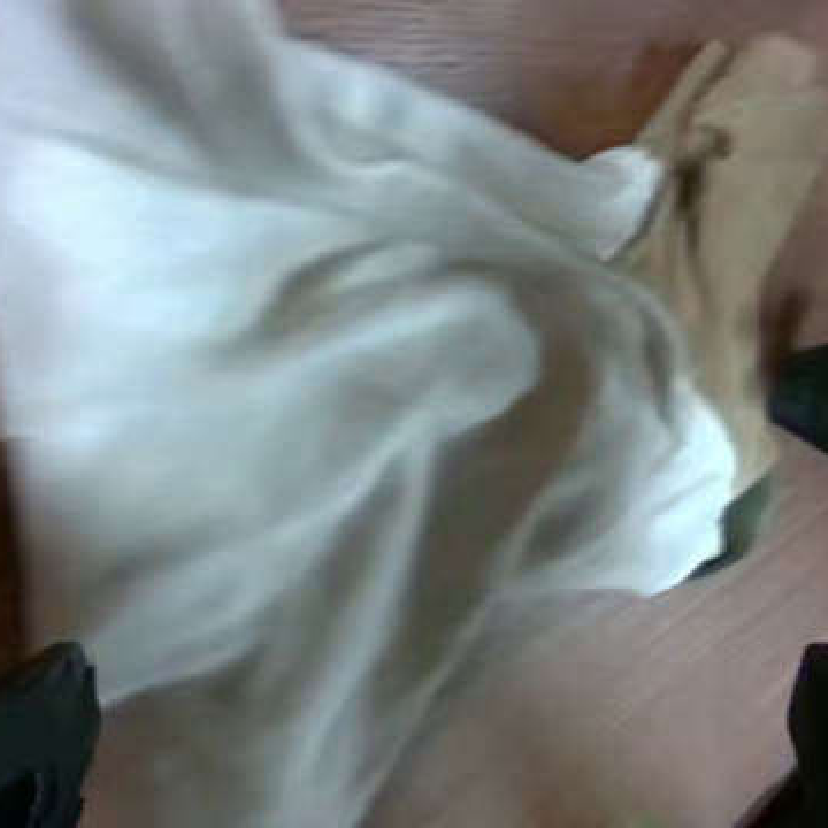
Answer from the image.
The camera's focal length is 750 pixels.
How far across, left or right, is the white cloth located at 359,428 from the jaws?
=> Best guess: 1.8 centimetres to the left.
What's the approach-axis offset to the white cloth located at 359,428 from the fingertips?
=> Something like 6.6 centimetres.
